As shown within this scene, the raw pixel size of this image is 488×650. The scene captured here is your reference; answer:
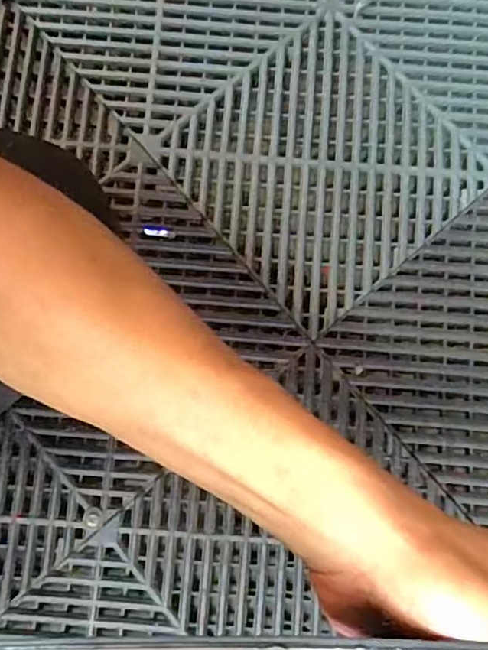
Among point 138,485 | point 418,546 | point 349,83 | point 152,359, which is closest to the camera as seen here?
point 418,546

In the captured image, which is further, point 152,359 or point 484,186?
point 484,186

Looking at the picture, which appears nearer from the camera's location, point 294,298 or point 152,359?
point 152,359

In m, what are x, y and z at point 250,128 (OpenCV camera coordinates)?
(0.005, -0.159, 0.455)

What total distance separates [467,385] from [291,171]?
0.212 m

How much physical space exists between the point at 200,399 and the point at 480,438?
279 mm

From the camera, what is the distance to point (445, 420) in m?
0.428

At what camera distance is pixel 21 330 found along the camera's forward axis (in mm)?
233

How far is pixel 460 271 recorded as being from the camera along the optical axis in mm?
440

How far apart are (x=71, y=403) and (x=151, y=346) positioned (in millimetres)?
44

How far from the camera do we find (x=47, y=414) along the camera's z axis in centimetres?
42.1

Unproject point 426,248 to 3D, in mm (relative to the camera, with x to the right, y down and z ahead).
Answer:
(141, -59, 441)

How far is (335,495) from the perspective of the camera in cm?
21.7

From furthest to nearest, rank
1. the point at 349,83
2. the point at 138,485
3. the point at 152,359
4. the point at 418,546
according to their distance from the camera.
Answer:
1. the point at 349,83
2. the point at 138,485
3. the point at 152,359
4. the point at 418,546

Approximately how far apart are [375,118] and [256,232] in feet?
0.451

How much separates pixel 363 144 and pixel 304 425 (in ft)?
0.979

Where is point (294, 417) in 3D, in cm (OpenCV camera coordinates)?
(2.0, 3.7, 23.0)

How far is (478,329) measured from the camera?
43.6cm

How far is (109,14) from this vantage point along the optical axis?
460 mm

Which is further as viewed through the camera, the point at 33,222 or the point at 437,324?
the point at 437,324

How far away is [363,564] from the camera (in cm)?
21.5

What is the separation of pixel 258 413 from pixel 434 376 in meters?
0.244

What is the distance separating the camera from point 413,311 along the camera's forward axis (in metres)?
0.437
